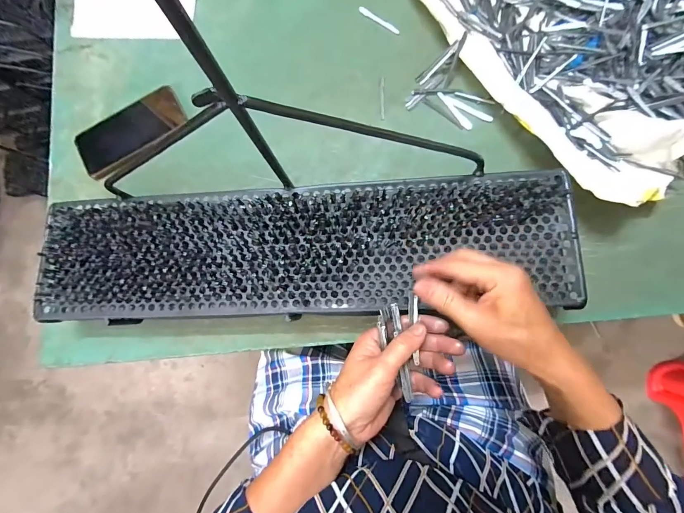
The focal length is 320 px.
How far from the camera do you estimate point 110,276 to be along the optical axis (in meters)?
0.372

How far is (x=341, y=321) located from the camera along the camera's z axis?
1.334 ft

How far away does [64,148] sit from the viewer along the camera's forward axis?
47.8 centimetres

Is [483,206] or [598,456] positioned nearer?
[598,456]

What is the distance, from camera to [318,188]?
372mm

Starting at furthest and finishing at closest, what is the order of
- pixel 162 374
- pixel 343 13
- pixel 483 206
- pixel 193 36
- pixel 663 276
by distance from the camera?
pixel 162 374
pixel 343 13
pixel 663 276
pixel 483 206
pixel 193 36

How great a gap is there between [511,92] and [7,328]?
163.1cm

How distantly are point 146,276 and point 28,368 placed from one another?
46.07 inches

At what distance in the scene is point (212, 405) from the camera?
103.7 cm

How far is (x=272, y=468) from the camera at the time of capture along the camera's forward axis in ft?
0.934

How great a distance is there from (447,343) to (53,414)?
1.419 metres

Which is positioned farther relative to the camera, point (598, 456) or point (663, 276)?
point (663, 276)

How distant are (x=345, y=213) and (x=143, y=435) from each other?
113.2 cm

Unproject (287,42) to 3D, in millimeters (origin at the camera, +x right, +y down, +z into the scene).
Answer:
(-78, -309, 467)

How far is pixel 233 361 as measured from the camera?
1066 mm

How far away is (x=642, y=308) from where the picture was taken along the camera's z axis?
38.3cm

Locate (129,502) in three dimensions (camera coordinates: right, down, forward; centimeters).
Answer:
(-68.9, 80.0, 105.1)

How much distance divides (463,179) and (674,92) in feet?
0.915

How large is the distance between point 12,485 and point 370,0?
1.710 meters

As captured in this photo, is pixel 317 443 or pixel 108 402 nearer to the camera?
pixel 317 443

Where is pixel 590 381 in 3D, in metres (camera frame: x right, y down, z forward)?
(0.187, 0.094, 0.243)

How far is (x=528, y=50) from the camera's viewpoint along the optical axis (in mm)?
422

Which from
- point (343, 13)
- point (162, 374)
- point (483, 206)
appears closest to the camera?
point (483, 206)
